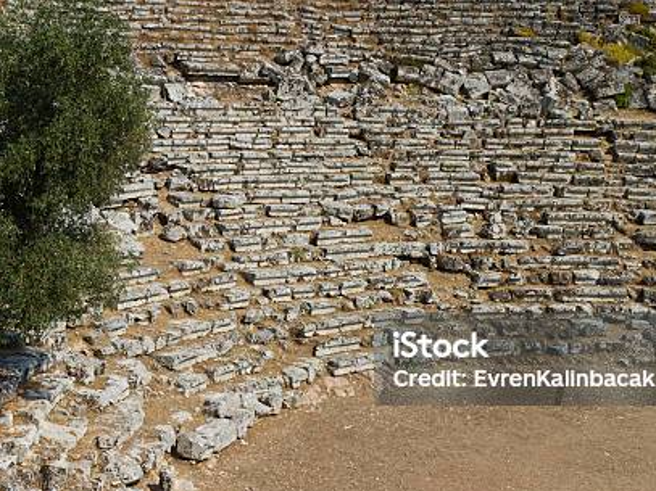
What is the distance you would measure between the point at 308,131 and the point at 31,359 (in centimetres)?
1147

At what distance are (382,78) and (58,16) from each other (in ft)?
52.7

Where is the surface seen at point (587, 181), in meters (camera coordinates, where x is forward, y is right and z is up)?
(23.93, 6.14, 1.53)

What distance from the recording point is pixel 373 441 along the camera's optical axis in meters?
15.5

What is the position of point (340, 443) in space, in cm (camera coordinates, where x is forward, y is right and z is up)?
(1539, 20, -306)

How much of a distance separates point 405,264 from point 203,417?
723 centimetres

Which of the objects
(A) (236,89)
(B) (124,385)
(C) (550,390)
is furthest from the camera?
(A) (236,89)

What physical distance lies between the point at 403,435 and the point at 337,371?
233 cm

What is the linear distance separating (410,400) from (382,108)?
34.3ft

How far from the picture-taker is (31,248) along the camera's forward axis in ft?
39.2

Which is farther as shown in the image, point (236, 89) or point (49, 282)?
point (236, 89)

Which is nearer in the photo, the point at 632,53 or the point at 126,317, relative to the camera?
the point at 126,317

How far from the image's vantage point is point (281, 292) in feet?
62.2

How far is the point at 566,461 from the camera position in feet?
50.5

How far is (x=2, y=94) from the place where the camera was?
11827 mm

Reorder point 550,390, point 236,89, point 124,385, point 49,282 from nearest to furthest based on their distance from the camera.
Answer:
point 49,282 → point 124,385 → point 550,390 → point 236,89

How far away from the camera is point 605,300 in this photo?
21.0 m

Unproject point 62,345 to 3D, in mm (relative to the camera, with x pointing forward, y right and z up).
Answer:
(15632, -4212, -1583)

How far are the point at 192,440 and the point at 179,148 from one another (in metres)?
9.79

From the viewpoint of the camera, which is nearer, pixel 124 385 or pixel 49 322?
pixel 49 322

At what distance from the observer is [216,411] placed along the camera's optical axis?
15321mm

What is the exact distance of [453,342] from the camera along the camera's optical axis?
19.5 m

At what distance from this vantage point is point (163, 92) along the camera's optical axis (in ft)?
82.1
